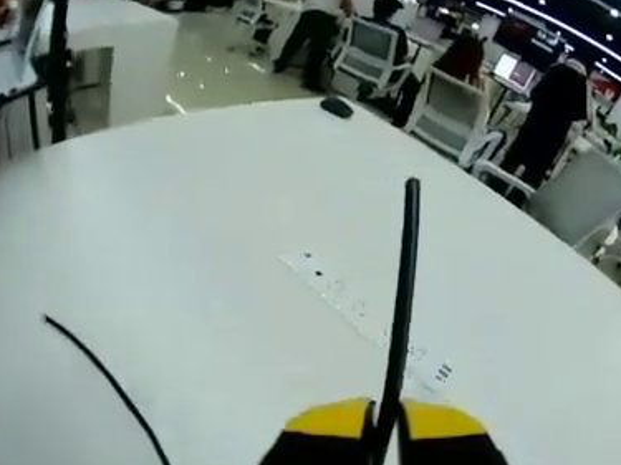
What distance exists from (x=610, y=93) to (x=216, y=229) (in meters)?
6.152

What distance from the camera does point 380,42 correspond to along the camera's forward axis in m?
2.412

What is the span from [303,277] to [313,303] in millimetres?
41

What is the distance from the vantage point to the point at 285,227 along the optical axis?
1.638 feet

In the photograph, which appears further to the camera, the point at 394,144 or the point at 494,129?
the point at 494,129

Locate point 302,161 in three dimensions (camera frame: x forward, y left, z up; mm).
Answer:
(662, 19, 136)

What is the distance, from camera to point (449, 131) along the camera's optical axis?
6.551 ft

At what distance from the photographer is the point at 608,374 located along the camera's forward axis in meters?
0.377

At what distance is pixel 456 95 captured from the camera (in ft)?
6.004

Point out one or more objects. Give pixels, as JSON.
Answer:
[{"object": "cable", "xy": [404, 293]}]

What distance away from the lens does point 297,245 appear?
47.4cm

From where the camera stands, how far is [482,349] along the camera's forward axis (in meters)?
0.391

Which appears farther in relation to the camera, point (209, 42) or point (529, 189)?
point (209, 42)

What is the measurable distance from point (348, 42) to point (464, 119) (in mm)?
1334

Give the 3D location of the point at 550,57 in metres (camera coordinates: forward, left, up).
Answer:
(2.182, -1.947, 1.573)

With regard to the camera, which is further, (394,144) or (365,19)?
(365,19)

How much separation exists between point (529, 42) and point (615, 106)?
3201mm

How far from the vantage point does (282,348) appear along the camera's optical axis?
0.347 meters
